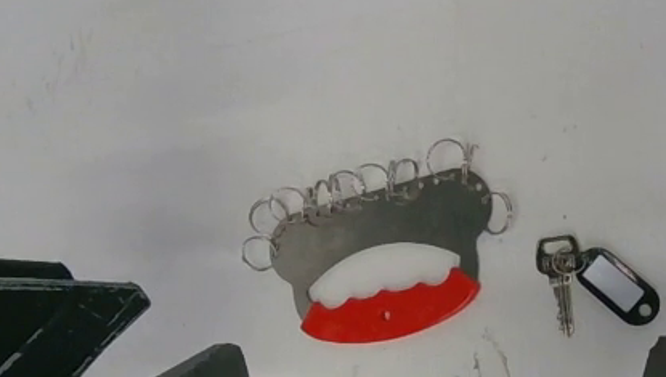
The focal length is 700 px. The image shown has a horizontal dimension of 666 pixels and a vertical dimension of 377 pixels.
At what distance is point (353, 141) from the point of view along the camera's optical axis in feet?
1.419

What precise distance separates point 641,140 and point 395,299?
0.530 ft

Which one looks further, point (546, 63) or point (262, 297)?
point (262, 297)

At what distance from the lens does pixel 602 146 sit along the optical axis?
0.348 metres

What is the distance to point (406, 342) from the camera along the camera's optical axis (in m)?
0.391

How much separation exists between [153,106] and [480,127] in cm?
25.3

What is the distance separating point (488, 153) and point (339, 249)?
0.358ft

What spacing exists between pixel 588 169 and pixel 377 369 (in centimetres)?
16.6

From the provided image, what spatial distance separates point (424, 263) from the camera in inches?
15.48

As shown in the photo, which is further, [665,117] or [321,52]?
[321,52]

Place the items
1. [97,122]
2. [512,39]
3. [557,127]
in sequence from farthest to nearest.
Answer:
[97,122] > [512,39] > [557,127]

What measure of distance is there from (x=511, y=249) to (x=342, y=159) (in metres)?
0.123

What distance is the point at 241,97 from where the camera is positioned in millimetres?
487

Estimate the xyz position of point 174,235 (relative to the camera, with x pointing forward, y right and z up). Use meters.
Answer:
(0.502, -0.107, -0.034)

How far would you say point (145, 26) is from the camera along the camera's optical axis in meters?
0.547

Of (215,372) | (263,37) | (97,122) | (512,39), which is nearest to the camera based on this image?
(215,372)

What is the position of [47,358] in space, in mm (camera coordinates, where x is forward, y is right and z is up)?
(276, -106, -65)

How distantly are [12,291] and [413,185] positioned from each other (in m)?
0.214

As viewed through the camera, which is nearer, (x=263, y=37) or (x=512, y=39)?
(x=512, y=39)

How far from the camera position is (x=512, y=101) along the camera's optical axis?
0.380 meters

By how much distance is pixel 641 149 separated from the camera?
337mm

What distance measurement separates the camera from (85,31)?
0.582 meters

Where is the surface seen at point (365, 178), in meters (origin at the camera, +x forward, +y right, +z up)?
(0.424, 0.021, 0.005)
